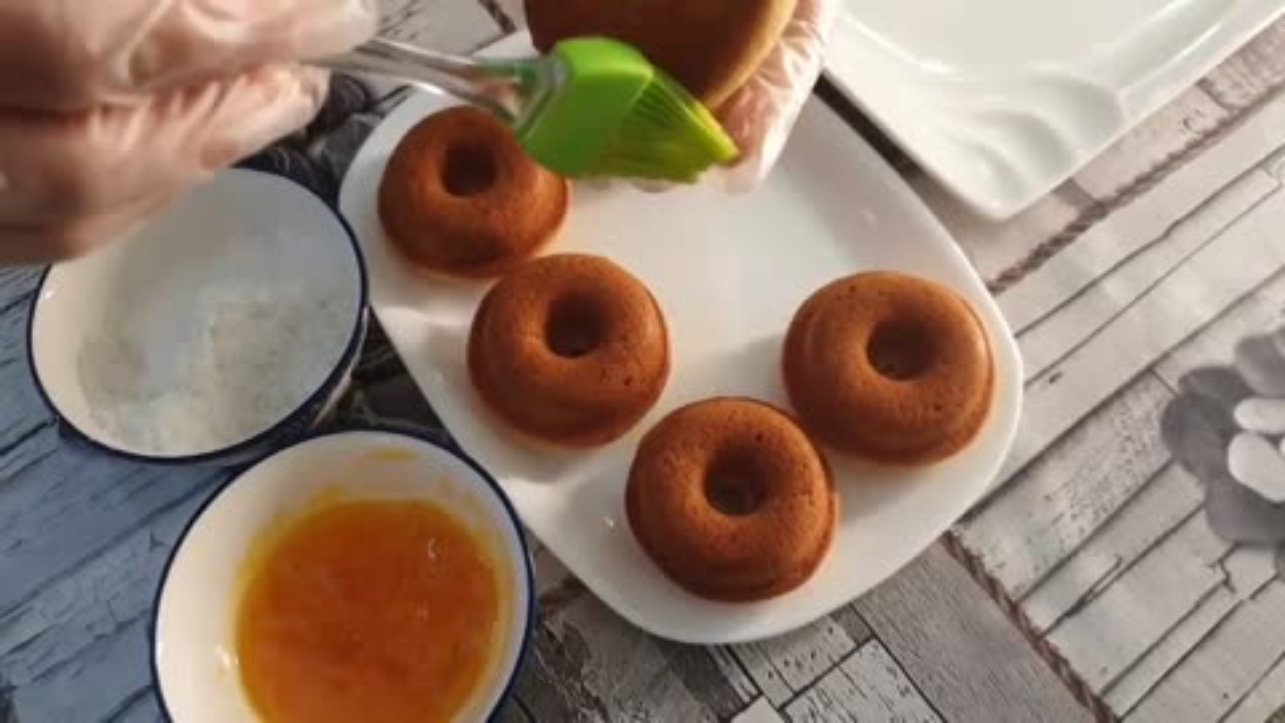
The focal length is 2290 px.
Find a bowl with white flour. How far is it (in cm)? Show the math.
Pixel: (204, 325)
Edges: (44, 397), (360, 255)
Span in pixels = sqrt((360 - 44)^2 + (397 - 255)^2) = 346 px
Actual span ≈ 12.0 cm
Distance from the camera = focal length * actual span / span in pixels = 2290 * 12.0 / 346 = 79.4 cm
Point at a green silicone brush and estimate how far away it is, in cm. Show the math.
Pixel: (571, 108)
Edges: (330, 60), (732, 145)
Span in pixels = sqrt((732 - 330)^2 + (145 - 60)^2) = 411 px
Actual span ≈ 12.6 cm
Distance from the camera = focal length * actual span / span in pixels = 2290 * 12.6 / 411 = 70.2 cm
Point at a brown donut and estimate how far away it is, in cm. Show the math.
Pixel: (890, 368)
Edges: (788, 333), (989, 405)
Span in pixels = sqrt((989 - 788)^2 + (405 - 333)^2) = 214 px
Actual span ≈ 7.3 cm
Distance from the camera = focal length * actual span / span in pixels = 2290 * 7.3 / 214 = 78.1 cm
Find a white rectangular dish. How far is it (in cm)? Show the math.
Pixel: (710, 354)
Edges: (373, 290), (1015, 419)
Span in pixels = sqrt((1015 - 373)^2 + (419 - 290)^2) = 655 px
Actual span ≈ 23.6 cm
Distance from the camera = focal length * actual span / span in pixels = 2290 * 23.6 / 655 = 82.5 cm
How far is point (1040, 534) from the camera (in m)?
0.791
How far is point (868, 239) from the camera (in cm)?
84.6
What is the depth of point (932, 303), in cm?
79.3
